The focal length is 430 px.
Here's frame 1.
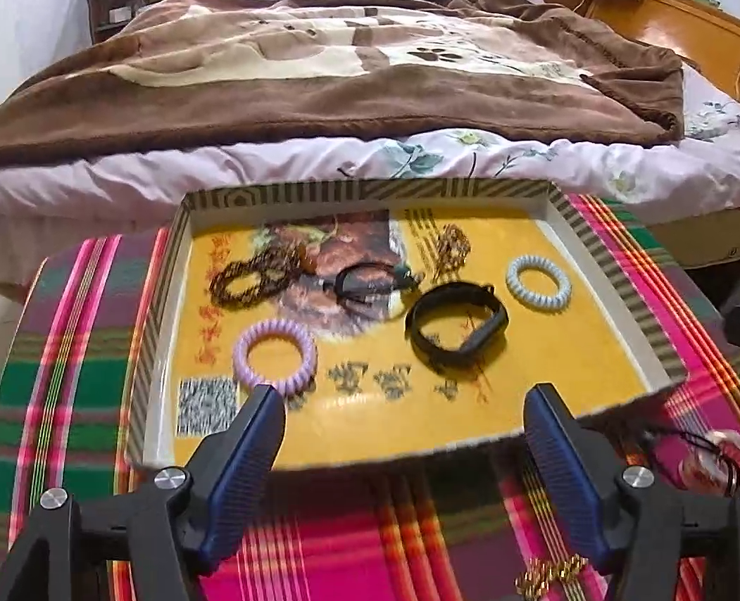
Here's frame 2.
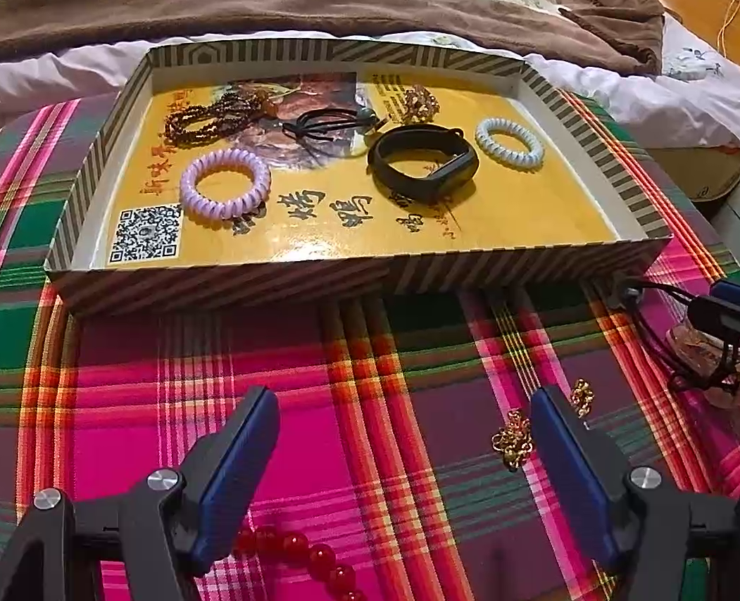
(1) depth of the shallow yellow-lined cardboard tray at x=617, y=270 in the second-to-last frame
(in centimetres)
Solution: 29.1 centimeters
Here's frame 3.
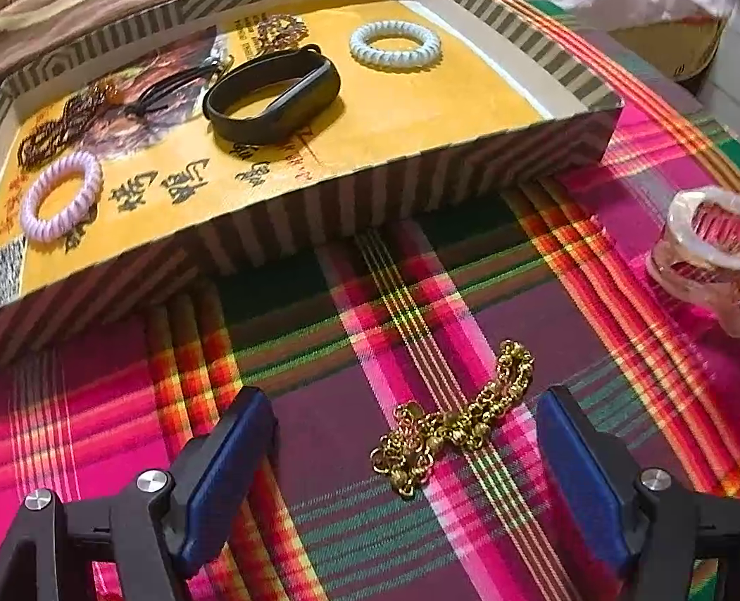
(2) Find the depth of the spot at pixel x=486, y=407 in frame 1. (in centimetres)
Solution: 24.3 centimeters
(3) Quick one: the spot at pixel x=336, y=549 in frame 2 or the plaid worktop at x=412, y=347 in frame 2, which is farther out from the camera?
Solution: The plaid worktop at x=412, y=347 in frame 2
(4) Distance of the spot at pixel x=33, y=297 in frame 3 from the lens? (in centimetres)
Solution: 10.9 centimeters
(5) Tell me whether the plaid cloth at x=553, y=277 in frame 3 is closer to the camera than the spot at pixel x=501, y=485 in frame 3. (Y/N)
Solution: N
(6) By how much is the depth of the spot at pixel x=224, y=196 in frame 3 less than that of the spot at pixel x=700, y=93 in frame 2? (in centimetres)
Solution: 53.7 centimeters
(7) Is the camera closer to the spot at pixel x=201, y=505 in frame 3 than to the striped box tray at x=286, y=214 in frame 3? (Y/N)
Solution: Y
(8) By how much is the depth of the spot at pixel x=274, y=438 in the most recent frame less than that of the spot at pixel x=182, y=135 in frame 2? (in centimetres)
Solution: 12.4 centimeters
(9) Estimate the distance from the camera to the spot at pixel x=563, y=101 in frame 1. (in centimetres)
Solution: 80.7 centimeters
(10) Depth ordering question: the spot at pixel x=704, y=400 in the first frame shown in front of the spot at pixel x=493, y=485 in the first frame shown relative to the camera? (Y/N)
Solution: N
